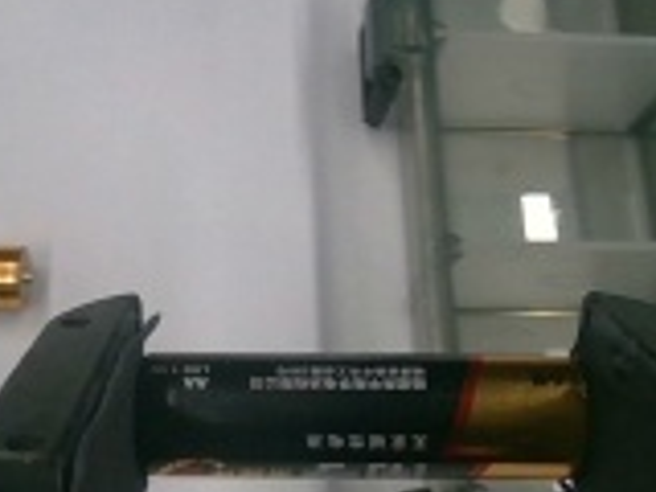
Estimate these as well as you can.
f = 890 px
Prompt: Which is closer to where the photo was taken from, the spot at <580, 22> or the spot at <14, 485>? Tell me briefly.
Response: That would be the spot at <14, 485>.

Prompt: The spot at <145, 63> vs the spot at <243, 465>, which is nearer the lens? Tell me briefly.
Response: Looks like the spot at <243, 465>.

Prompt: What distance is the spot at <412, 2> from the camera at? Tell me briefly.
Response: Somewhere near 19.7 cm.

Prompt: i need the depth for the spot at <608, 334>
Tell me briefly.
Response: The camera is 8.4 cm from the spot at <608, 334>.

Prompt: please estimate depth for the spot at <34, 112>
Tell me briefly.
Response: It's 21.8 cm away.

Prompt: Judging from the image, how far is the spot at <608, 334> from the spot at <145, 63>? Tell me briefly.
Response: Roughly 16.9 cm in a straight line.

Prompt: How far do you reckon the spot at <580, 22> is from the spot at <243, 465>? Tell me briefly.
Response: Approximately 19.7 cm.

